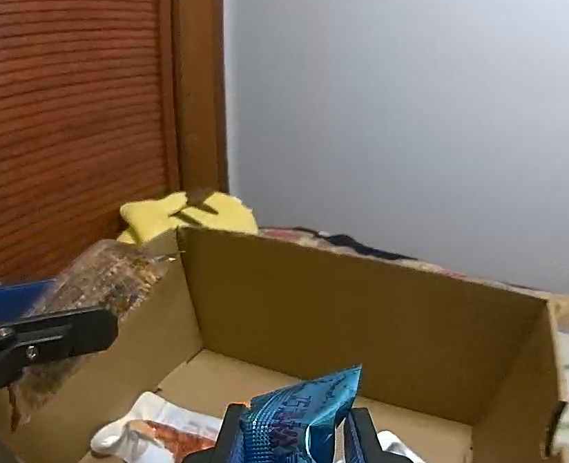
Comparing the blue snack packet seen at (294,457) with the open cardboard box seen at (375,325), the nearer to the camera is the blue snack packet.
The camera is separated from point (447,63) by one hundred sixty centimetres.
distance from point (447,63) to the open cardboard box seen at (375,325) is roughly one hundred sixty-three centimetres
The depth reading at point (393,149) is one hundred eighty-five centimetres.
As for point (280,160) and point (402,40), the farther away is point (280,160).
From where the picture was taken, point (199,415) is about twenty-eight centimetres away.
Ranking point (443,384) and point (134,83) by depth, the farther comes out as point (134,83).
